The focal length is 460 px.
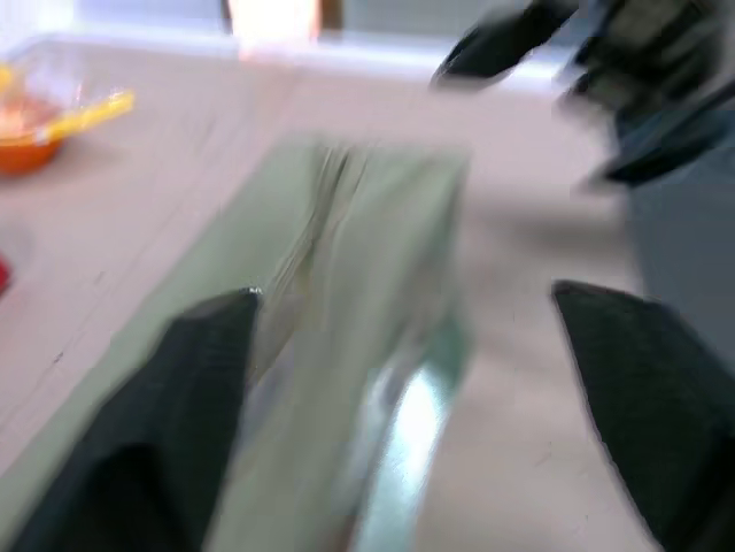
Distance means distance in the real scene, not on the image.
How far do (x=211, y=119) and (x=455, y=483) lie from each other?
1.400 feet

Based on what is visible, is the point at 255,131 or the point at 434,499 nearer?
the point at 434,499

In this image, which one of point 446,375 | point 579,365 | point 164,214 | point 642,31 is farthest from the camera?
point 164,214

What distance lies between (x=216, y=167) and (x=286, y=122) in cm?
9.6

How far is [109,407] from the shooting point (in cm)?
6.4

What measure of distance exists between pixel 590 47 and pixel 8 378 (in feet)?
1.25

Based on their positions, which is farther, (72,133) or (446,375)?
(72,133)

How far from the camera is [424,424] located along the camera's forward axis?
25.4 centimetres

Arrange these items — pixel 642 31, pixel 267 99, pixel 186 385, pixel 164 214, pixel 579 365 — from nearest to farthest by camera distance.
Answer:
1. pixel 186 385
2. pixel 579 365
3. pixel 642 31
4. pixel 164 214
5. pixel 267 99

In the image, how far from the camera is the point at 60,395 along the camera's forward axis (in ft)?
0.90

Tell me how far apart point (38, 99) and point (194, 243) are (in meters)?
0.20

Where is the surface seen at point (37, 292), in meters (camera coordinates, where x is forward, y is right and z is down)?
(0.328, -0.242, 0.012)

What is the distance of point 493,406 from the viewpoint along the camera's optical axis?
0.855 feet

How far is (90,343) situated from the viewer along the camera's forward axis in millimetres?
299

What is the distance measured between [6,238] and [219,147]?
0.638 ft

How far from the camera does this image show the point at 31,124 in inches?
15.06

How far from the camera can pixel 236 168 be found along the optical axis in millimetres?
422

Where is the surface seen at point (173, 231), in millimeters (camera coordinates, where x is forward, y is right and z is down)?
(369, -159, -37)

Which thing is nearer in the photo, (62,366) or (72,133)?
(62,366)

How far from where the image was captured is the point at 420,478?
0.772 feet

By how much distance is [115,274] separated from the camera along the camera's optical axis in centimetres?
33.9

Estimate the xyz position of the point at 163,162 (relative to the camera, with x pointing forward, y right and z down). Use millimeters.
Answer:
(431, -196, -109)
